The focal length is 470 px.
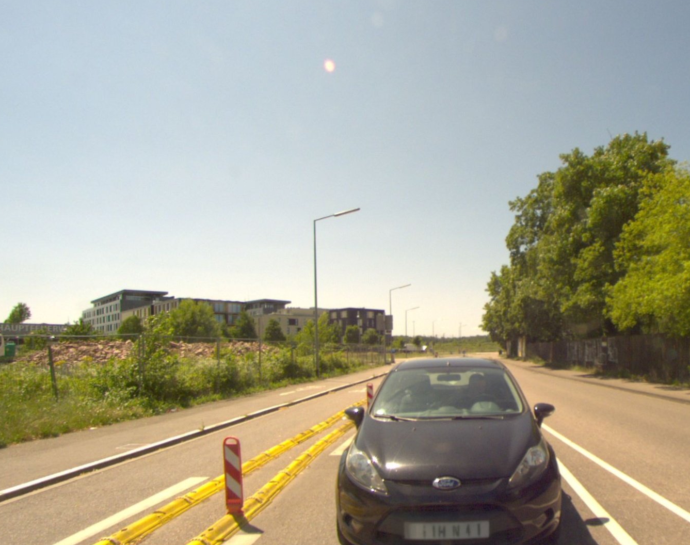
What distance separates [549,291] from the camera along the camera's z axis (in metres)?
23.0

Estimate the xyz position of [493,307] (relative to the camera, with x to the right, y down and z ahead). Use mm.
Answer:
(19449, 4272, 58845)

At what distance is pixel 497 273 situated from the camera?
62.5 m

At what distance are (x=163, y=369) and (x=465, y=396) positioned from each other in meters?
11.7

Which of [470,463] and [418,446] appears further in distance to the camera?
[418,446]

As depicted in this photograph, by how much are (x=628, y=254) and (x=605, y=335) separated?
7600mm

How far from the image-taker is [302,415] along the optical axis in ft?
42.4

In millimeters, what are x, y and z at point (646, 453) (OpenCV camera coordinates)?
(4626, 2728, 6086)

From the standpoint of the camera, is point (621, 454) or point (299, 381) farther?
point (299, 381)

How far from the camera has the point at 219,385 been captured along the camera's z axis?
53.4ft

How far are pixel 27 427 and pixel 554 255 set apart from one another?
2186 cm

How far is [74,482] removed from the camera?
678cm

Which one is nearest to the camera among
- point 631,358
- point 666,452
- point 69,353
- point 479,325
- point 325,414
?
point 666,452

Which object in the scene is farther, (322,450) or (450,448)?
(322,450)

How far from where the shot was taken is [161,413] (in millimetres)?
12750

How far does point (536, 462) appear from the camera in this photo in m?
3.10

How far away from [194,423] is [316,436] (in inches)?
150

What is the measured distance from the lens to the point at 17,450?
29.7 ft

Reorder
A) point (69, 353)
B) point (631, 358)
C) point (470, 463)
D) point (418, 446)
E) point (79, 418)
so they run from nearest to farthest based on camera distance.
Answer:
point (470, 463), point (418, 446), point (79, 418), point (631, 358), point (69, 353)

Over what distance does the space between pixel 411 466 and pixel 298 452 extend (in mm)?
5271

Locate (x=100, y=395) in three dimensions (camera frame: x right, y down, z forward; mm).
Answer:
(-5837, 3169, 13174)

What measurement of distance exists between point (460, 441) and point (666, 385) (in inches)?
668

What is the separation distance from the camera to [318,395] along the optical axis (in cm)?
1746
